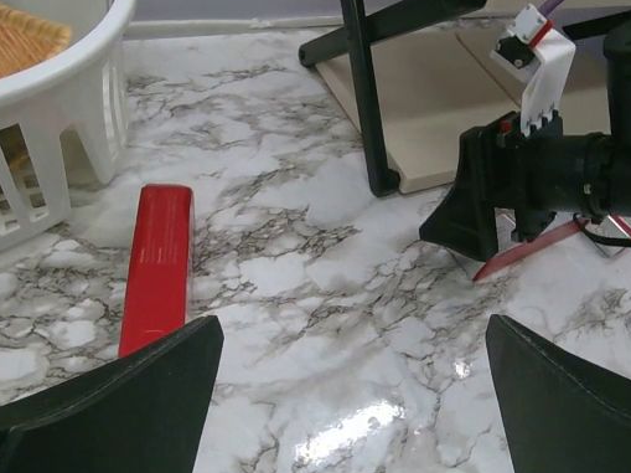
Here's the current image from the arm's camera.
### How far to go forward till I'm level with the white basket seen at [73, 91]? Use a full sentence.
To be level with the white basket, the gripper must still advance 21 cm.

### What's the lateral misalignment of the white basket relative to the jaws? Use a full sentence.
The TCP must translate sideways to align with the white basket, by 19 cm left.

